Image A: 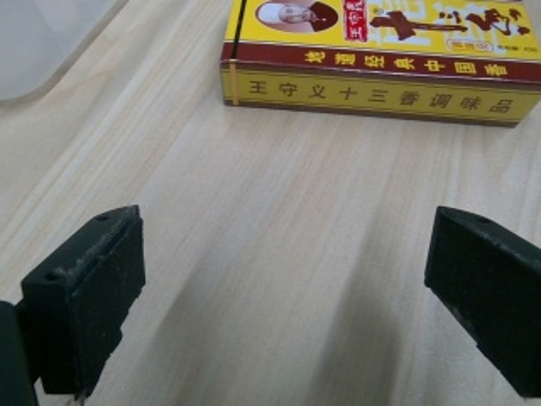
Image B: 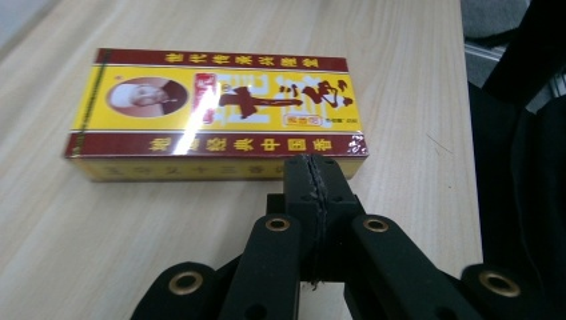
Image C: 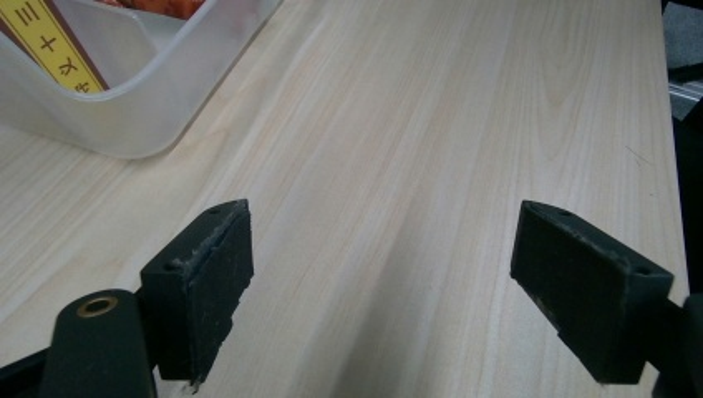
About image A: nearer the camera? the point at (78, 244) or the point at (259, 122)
the point at (78, 244)
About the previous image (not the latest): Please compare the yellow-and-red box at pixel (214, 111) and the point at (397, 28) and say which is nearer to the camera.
the yellow-and-red box at pixel (214, 111)
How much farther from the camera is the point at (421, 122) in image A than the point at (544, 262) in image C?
68 millimetres
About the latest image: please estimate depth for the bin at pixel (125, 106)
approx. 142 millimetres
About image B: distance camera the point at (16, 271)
approx. 110 millimetres
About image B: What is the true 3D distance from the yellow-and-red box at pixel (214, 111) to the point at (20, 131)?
approx. 96 millimetres
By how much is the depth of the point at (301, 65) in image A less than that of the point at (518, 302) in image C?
21 millimetres
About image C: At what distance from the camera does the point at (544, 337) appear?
approx. 149 millimetres
